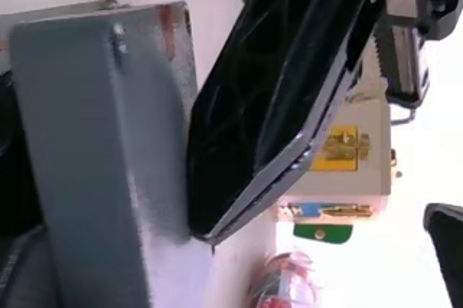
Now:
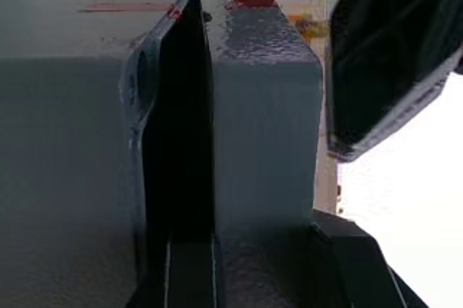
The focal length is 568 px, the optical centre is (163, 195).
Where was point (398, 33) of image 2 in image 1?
moved
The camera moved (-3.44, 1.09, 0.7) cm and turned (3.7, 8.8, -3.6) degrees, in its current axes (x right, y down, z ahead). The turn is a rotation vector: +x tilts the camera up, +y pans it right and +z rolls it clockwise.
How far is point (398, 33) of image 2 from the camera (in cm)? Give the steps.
Same point in image 1: it moved, so can't triangulate
Depth by eye ≈ 11.7 cm
